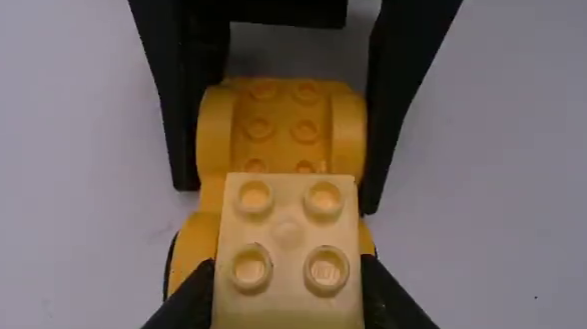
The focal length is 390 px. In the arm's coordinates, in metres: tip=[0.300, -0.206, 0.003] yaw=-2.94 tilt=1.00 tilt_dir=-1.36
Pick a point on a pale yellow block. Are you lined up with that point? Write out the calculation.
Pale yellow block: pixel (288, 228)
Spot straight below the gripper: (289, 278)
Gap right in the picture ≈ 0.000 m
Gap up in the picture ≈ 0.008 m
Picture right, in the arm's axes = (cos(yaw), sin(yaw)) = (cos(-2.94), sin(-2.94)) = (-0.980, -0.200)
Picture up, in the arm's axes = (-sin(yaw), cos(yaw)) = (0.200, -0.980)
Move = gap right * picture right + gap up * picture up = 0.000 * (-0.980, -0.200) + 0.008 * (0.200, -0.980) = (0.002, -0.008) m
Goal = tip + move = (0.300, -0.206) + (0.002, -0.008) = (0.302, -0.214) m
Distance to move = sqrt(0.002^2 + (-0.008)^2) = 0.008 m
Lined up (within 0.02 m)? 0.008 < 0.02, so yes
